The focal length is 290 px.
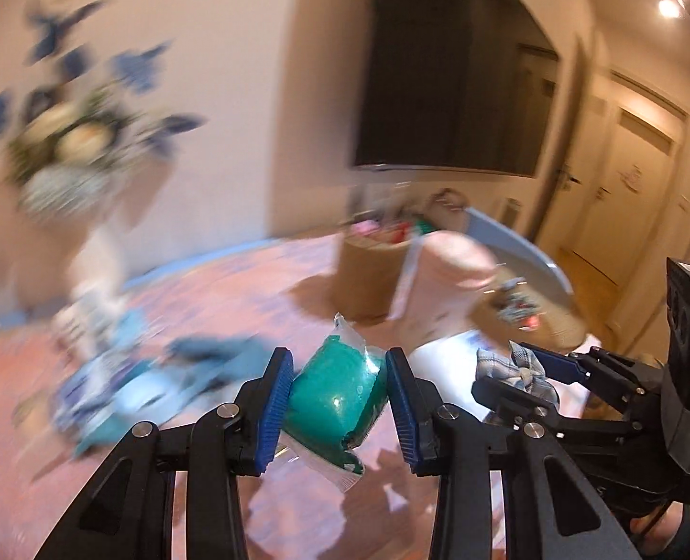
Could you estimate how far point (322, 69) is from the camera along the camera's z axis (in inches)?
15.50

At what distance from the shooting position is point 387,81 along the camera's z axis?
1.217 feet

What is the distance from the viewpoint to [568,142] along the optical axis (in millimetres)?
1230

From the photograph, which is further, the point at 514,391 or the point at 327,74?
the point at 327,74

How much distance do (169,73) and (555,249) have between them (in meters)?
3.139

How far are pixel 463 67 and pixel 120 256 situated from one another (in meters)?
0.707

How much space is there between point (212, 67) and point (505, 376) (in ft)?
1.554

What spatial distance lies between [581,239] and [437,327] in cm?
395.1

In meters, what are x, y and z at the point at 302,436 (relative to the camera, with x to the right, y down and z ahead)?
(-0.015, 0.058, 0.096)

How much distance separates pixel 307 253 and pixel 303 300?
0.384ft

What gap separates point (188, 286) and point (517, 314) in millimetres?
516

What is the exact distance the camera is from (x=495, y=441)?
0.218 feet

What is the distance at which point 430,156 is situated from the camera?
1.708ft

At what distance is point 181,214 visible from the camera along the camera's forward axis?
0.405 meters

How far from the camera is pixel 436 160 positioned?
54.0 cm

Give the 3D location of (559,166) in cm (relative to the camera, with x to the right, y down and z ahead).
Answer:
(132.7, -69.3, 135.7)

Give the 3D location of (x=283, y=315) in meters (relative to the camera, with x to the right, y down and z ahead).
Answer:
(-0.079, 0.046, 0.371)

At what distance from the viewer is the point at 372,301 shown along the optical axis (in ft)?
1.191

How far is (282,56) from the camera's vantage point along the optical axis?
344mm

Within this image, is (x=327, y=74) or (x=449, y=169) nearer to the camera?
(x=327, y=74)

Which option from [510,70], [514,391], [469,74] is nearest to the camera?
[514,391]

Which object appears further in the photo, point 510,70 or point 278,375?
point 510,70

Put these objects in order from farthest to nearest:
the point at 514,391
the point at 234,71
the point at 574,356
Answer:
the point at 234,71
the point at 574,356
the point at 514,391
